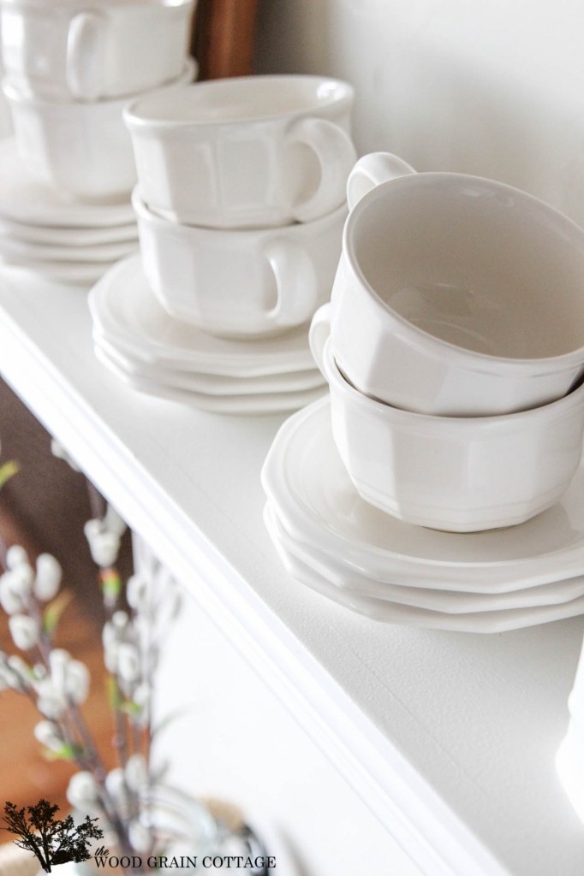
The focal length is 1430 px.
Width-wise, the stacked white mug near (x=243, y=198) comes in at 11.2 cm.
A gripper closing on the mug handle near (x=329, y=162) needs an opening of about 2.8 cm.
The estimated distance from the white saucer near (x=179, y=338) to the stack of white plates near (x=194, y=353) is 2.7 cm.
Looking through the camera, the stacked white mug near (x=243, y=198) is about 61.1 cm away.
